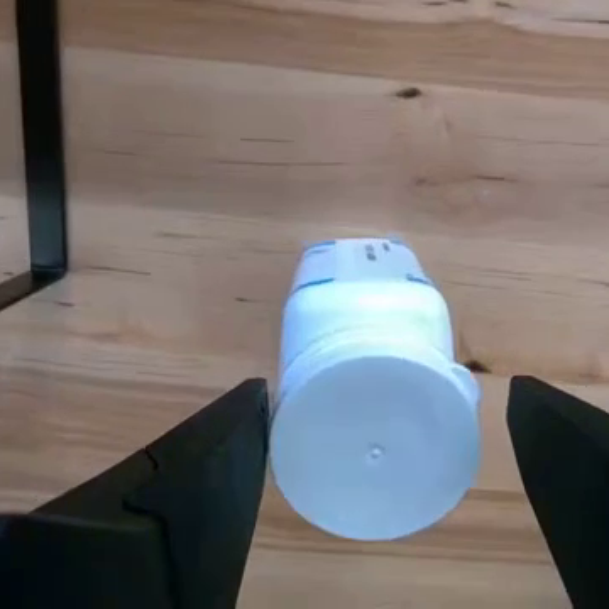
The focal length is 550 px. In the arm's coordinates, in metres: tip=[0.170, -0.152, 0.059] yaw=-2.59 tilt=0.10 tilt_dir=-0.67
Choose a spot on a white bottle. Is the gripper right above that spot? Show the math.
White bottle: pixel (374, 428)
Where the gripper would land: (399, 398)
Offset right in the image: about -0.006 m
Offset up in the image: about 0.000 m
Image right, in the arm's axes = (cos(yaw), sin(yaw)) = (cos(-2.59), sin(-2.59)) = (-0.852, -0.524)
Image up, in the arm's axes = (-sin(yaw), cos(yaw)) = (0.524, -0.852)
Move = offset right * image right + offset up * image up = -0.006 * (-0.852, -0.524) + 0.000 * (0.524, -0.852) = (0.005, 0.003) m
Target = tip + move = (0.170, -0.152) + (0.005, 0.003) = (0.175, -0.149) m
Length of the move = sqrt(0.005^2 + 0.003^2) = 0.006 m
Lined up (within 0.02 m)? 0.006 < 0.02, so yes
